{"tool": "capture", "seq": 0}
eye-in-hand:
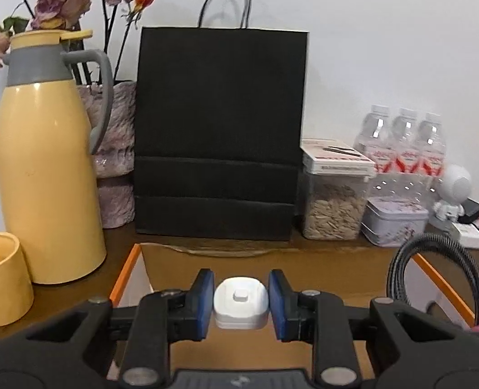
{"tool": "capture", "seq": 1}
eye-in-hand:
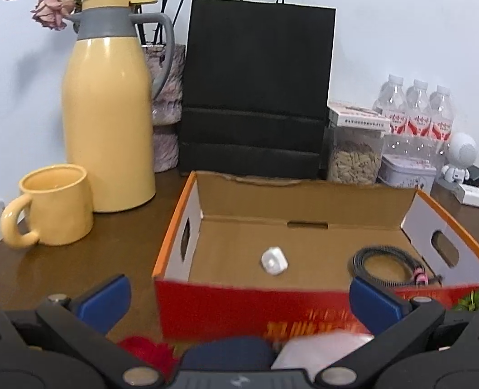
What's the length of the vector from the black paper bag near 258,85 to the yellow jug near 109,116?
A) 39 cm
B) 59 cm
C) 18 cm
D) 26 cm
D)
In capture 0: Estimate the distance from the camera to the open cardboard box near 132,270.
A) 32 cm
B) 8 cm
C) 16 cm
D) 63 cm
A)
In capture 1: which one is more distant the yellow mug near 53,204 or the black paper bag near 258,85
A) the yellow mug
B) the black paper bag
B)
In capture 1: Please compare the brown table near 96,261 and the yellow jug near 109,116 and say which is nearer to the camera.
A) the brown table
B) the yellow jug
A)
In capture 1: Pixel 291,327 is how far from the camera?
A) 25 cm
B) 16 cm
A)
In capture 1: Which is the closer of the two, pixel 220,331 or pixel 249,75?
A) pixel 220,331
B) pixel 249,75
A)
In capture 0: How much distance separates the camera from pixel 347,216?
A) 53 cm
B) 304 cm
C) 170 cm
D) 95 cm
A)
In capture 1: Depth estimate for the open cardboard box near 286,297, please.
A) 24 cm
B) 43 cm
A)
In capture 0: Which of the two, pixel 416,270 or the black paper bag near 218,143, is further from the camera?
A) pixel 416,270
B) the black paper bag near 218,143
B)
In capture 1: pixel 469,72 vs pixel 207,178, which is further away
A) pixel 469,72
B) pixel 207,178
A)
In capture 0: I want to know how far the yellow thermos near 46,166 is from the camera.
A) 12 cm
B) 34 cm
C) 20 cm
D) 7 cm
B)
